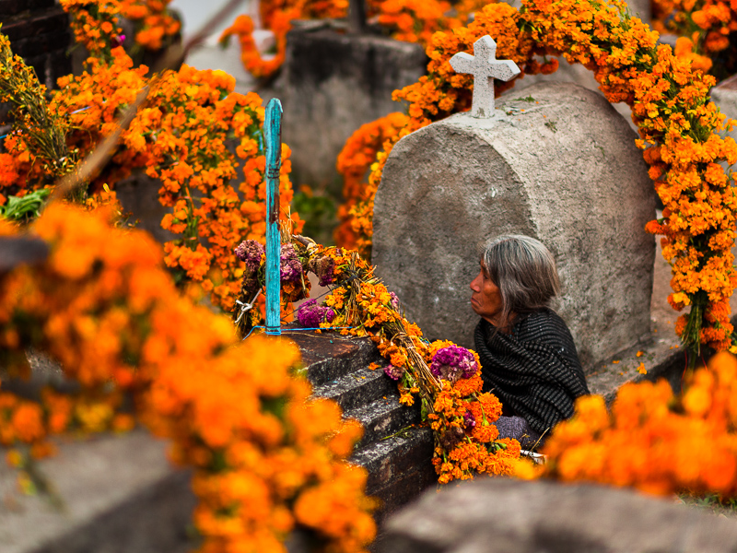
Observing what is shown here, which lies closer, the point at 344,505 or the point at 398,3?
the point at 344,505

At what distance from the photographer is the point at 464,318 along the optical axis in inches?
155

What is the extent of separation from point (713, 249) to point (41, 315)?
11.0 feet

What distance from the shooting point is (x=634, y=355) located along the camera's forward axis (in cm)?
419

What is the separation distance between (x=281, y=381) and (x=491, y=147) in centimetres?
244

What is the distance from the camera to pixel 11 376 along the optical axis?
4.50 ft

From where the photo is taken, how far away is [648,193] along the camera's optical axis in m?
4.14

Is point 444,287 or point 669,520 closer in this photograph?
point 669,520

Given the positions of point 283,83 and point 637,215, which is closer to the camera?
point 637,215

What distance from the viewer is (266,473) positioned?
1.29 metres

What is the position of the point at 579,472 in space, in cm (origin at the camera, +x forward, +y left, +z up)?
(143, -36, -33)

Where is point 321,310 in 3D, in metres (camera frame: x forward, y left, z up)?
(3.26, 0.18, -0.13)

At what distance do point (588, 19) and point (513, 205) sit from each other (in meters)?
0.99

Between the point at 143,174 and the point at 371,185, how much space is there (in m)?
1.41

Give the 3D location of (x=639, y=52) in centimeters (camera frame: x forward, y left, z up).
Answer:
(389, -126, 104)

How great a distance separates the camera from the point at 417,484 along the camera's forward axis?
305 centimetres

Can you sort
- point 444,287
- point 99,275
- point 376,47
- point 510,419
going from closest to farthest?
point 99,275 < point 510,419 < point 444,287 < point 376,47

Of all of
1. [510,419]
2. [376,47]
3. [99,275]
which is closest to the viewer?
[99,275]

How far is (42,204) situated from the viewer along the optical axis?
4.03 m

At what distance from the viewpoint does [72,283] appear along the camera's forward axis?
1264 millimetres

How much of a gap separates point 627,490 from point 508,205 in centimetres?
234

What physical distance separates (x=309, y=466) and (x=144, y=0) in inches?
261

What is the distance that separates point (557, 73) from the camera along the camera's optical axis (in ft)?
21.3
